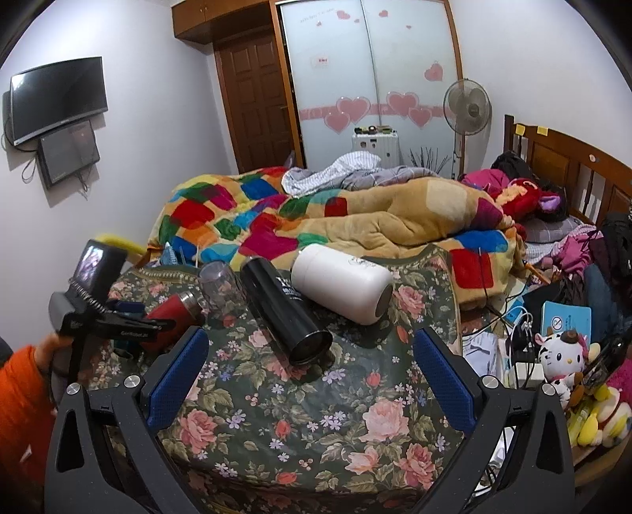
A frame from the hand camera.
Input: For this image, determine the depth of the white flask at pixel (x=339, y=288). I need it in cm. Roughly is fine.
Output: 31 centimetres.
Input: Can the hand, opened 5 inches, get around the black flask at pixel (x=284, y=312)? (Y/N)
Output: Y.
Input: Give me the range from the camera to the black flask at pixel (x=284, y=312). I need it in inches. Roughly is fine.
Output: 12 inches.
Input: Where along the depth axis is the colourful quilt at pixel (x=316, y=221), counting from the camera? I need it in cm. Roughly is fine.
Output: 77 centimetres.
